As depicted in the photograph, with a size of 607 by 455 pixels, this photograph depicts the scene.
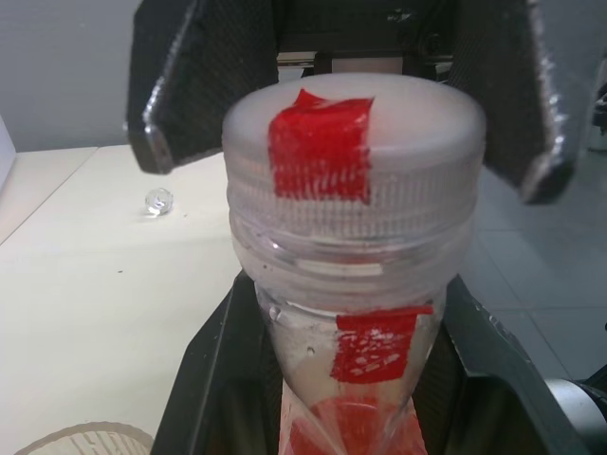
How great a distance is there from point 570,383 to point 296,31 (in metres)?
0.38

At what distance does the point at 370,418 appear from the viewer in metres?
0.06

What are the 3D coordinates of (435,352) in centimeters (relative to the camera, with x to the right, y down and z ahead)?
(2.2, 2.1, 6.2)

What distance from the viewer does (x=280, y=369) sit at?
0.07 metres

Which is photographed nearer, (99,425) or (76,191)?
(99,425)

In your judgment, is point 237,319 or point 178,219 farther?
point 178,219

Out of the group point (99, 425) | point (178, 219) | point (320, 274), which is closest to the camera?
point (320, 274)

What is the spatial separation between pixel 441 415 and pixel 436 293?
2.1 cm

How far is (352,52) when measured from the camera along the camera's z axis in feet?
0.31

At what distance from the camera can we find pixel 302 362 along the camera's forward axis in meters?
0.06

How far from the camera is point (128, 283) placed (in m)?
0.32

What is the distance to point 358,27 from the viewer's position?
0.290 ft

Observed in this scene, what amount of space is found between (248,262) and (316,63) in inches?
2.58

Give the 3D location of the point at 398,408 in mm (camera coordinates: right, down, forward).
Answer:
(16, 31, 64)

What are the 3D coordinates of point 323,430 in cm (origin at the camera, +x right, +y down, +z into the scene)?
(0.4, 3.7, 6.7)

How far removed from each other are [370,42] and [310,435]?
8.7cm

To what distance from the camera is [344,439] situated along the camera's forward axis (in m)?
0.07

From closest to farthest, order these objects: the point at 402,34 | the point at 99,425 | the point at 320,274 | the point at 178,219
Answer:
the point at 320,274 < the point at 402,34 < the point at 99,425 < the point at 178,219

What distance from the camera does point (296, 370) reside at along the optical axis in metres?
0.06

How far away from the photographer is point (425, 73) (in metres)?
0.10

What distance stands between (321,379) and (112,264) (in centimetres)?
33.4

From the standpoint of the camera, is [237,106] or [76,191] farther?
[76,191]
